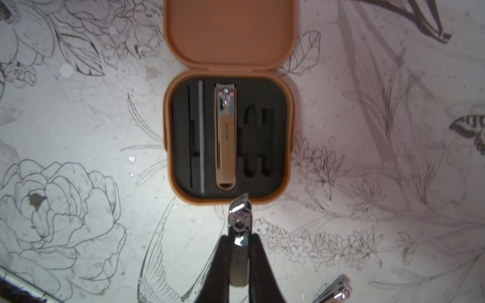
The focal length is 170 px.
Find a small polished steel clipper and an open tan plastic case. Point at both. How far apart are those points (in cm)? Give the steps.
Small polished steel clipper: at (239, 227), depth ≈ 8.6 cm
Open tan plastic case: at (231, 34), depth ≈ 15.0 cm
Offset in the image plane ≈ 13.1 cm
Depth offset = 15.0 - 8.6 = 6.4 cm
Total distance = sqrt(offset in the image plane^2 + depth offset^2) = sqrt(13.1^2 + 6.4^2) = 14.6 cm
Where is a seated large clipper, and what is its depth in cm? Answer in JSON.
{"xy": [226, 136], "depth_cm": 14.4}
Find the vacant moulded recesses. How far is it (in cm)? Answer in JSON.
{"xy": [248, 146], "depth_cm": 15.3}
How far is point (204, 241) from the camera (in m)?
0.172
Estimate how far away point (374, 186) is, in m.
0.177
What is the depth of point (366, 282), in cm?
19.0
